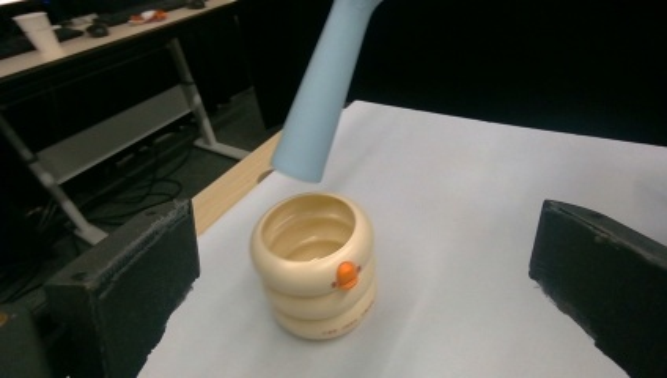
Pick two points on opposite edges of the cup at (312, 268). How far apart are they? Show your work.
Real size ≈ 12.6 cm
Opposite edges: (307, 192), (318, 338)
Size in pixels = √((318 - 307)² + (338 - 192)²) = 146 px
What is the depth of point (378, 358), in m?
0.289
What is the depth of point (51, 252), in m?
1.227
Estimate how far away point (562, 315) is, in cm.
30.0
